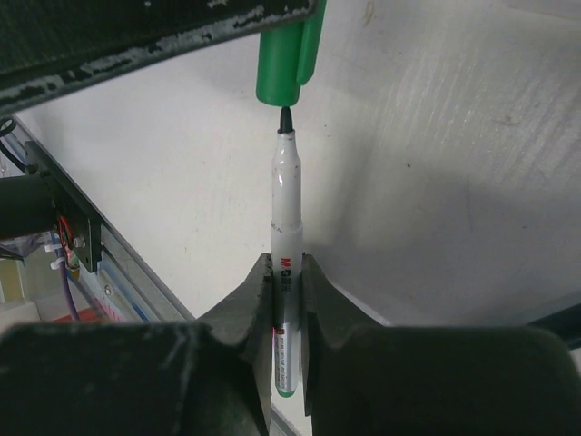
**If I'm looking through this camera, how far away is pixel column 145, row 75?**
8.4 in

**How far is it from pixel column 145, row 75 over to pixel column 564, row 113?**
8.3 in

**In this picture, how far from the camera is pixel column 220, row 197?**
7.4 in

